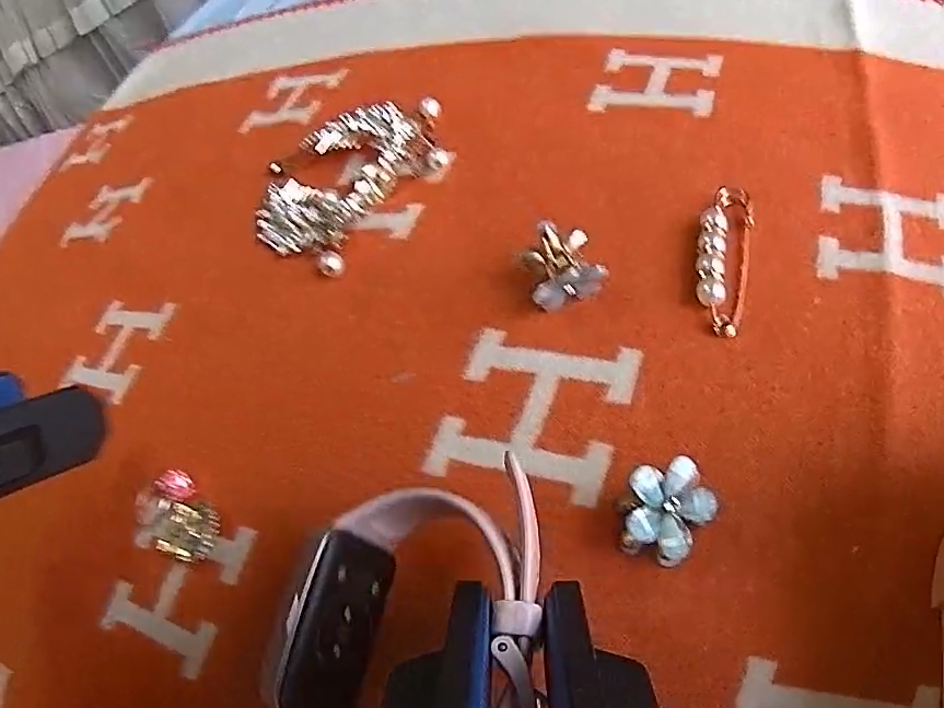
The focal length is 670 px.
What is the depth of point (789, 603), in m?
0.13
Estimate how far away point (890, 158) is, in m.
0.18
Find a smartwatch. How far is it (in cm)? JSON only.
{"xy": [333, 629], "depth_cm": 13.3}
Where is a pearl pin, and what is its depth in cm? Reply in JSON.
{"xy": [721, 259], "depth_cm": 17.2}
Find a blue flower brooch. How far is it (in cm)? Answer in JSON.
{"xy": [664, 511], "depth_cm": 13.7}
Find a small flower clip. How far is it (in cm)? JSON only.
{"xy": [558, 268], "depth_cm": 17.5}
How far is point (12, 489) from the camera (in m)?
0.12
